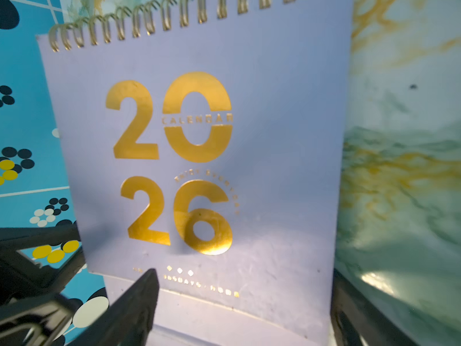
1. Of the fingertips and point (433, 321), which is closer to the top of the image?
the fingertips
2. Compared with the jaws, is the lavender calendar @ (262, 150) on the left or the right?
right
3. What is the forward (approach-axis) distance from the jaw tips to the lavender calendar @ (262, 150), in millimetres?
12 mm
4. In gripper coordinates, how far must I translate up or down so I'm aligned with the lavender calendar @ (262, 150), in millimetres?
59 mm up
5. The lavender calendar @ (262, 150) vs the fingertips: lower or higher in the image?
higher
